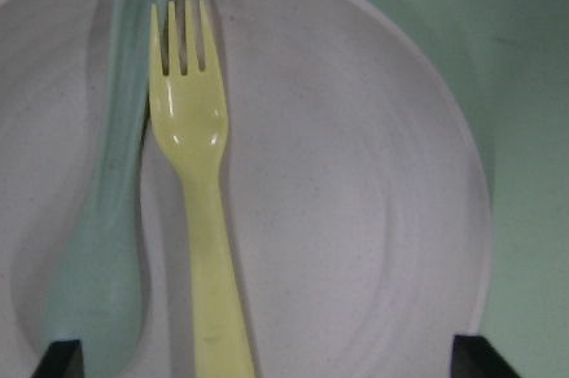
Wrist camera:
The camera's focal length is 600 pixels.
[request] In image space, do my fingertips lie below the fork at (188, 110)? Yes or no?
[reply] Yes.
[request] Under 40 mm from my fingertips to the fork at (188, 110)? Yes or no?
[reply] No.
